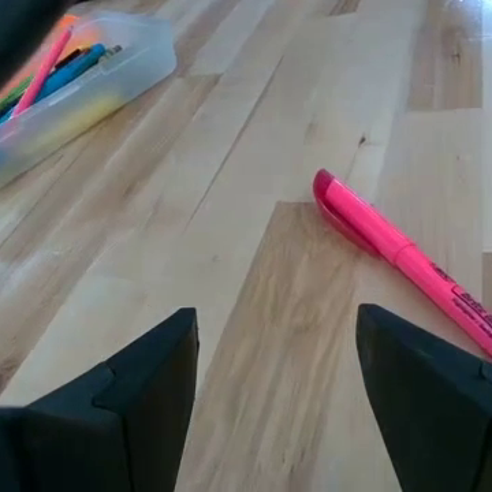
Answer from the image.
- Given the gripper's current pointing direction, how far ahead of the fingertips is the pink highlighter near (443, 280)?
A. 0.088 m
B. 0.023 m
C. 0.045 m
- C
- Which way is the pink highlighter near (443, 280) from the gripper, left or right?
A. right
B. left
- A
